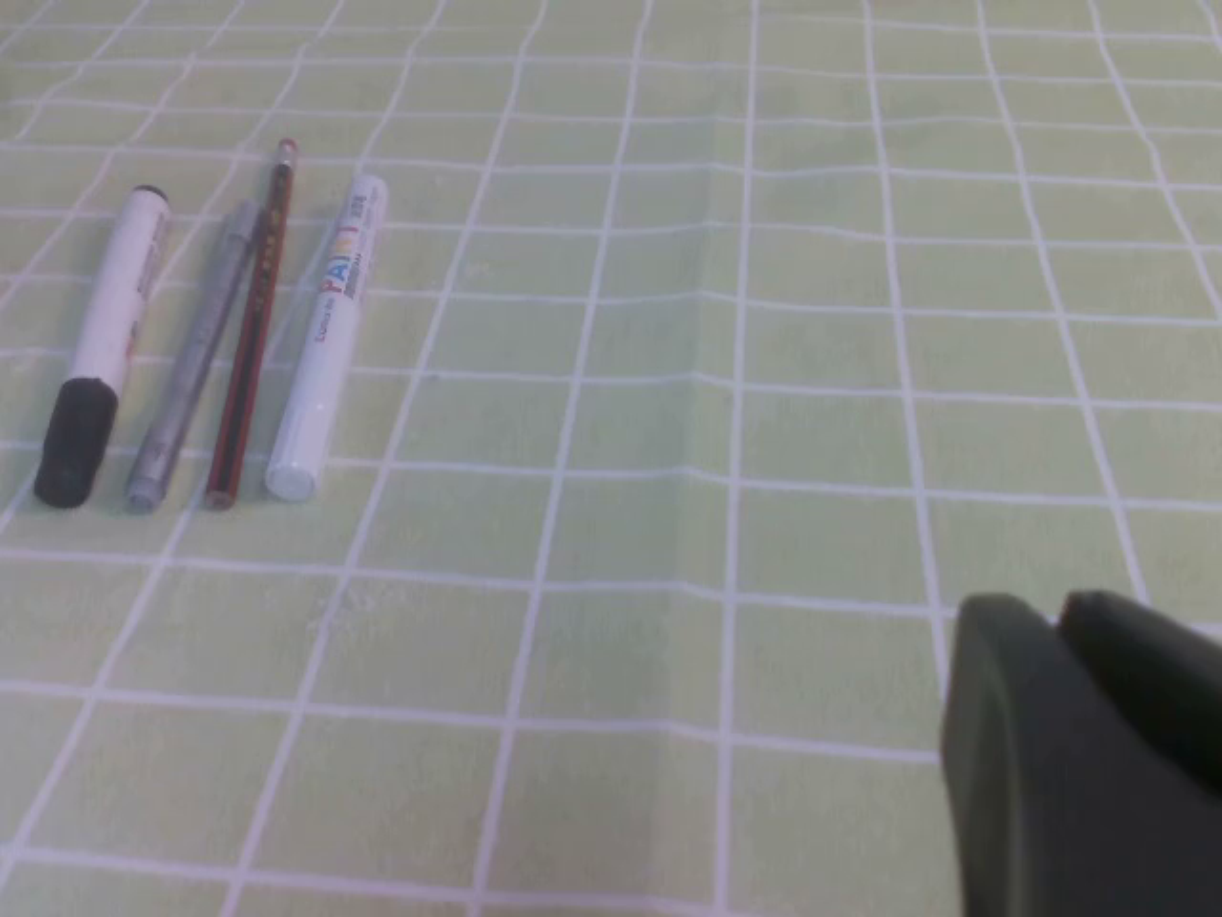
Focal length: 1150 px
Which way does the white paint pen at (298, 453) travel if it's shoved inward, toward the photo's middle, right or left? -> Right.
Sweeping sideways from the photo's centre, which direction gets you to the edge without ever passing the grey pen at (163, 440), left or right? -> Right.
